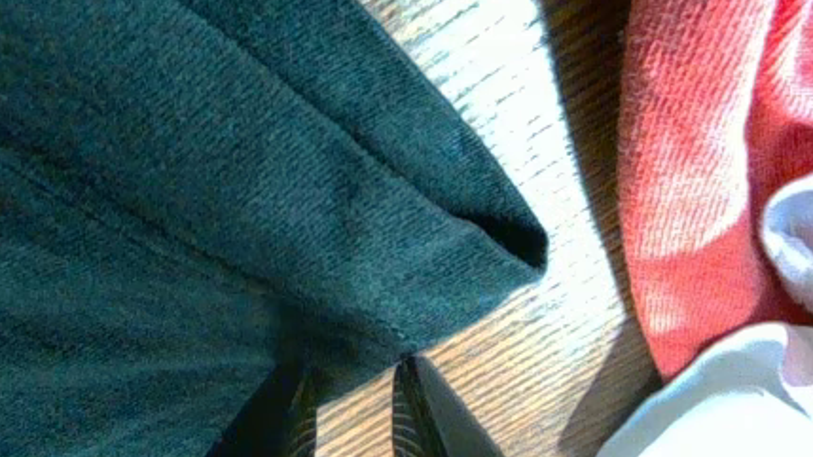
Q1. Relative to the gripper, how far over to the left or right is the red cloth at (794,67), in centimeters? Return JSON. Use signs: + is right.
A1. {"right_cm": 5.3}

